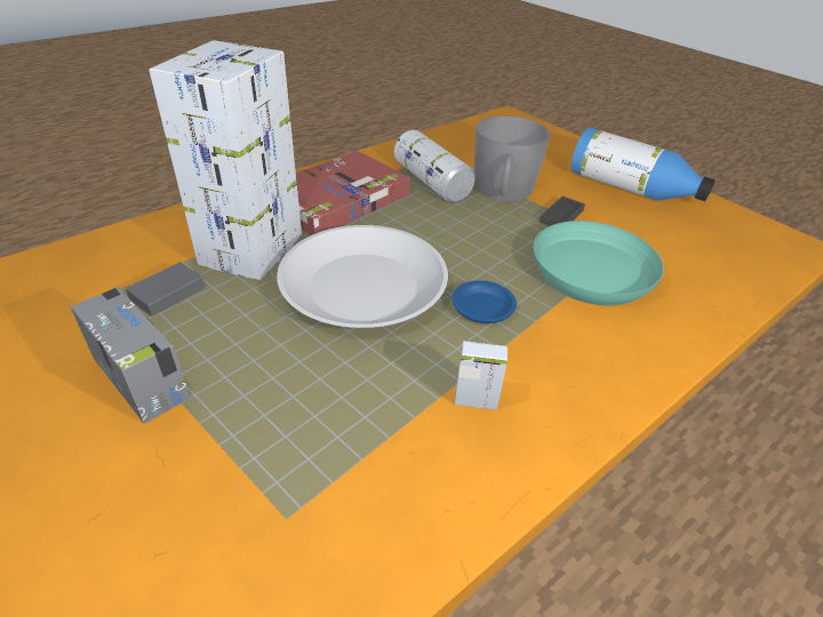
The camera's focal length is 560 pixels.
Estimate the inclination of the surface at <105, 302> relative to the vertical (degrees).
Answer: 90
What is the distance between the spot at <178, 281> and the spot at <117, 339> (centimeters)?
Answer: 14.7
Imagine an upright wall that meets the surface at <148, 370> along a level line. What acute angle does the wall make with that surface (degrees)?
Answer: 0
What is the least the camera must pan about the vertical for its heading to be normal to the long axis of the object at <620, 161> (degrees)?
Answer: 37
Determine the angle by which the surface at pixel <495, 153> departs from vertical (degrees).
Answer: 3
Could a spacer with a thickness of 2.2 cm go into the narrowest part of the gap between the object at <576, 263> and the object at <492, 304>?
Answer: yes
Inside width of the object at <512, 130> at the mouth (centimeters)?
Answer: 9.4
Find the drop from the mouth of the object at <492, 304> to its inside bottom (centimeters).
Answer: 0.8
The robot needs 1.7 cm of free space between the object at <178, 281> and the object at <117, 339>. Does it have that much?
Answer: yes
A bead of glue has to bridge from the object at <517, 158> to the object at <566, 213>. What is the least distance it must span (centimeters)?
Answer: 4.1
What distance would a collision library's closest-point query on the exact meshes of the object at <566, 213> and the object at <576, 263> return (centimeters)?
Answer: 1.7
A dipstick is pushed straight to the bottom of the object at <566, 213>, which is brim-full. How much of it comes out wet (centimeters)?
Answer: 0.8
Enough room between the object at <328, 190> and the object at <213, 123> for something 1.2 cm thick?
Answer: no
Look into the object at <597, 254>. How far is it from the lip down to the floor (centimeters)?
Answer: 2.1
